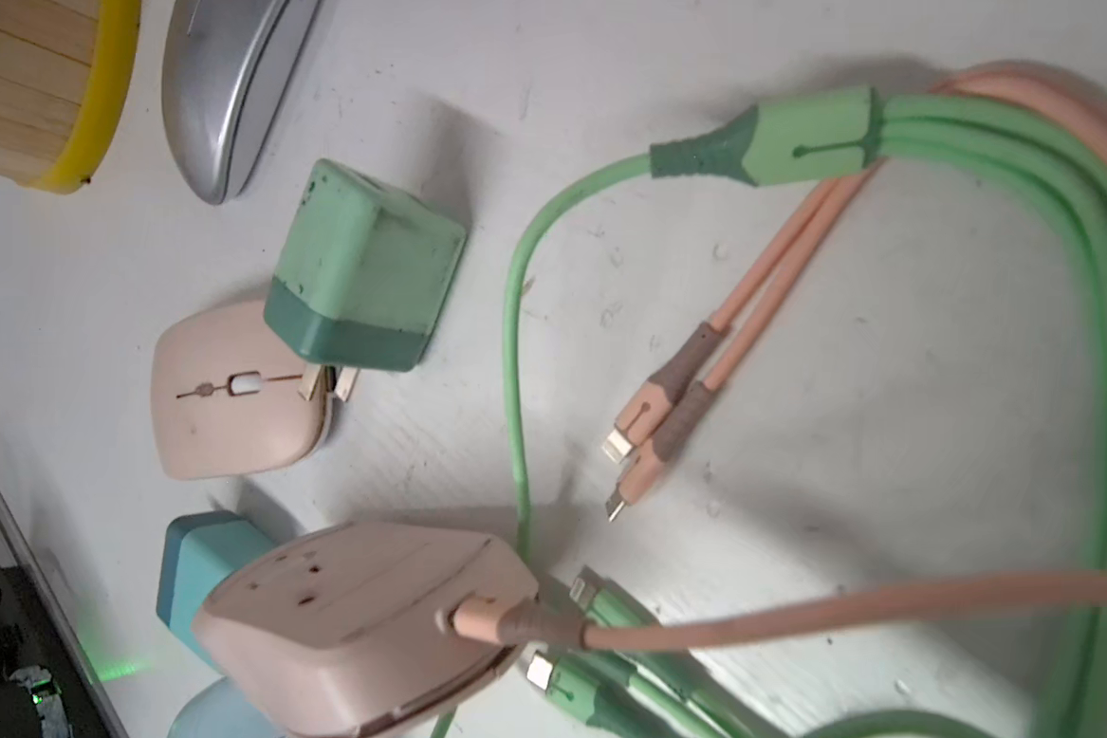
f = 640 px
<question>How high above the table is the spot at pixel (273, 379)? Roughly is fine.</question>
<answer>Roughly 2 cm.</answer>
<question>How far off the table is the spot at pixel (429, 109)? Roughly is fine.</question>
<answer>Roughly 0 cm.</answer>
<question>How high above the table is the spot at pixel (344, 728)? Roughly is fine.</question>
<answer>Roughly 6 cm.</answer>
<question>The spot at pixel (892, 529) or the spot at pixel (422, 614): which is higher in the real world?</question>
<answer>The spot at pixel (422, 614).</answer>
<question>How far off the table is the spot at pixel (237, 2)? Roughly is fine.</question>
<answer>Roughly 2 cm.</answer>
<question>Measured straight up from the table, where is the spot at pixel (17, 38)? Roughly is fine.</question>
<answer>Roughly 4 cm.</answer>
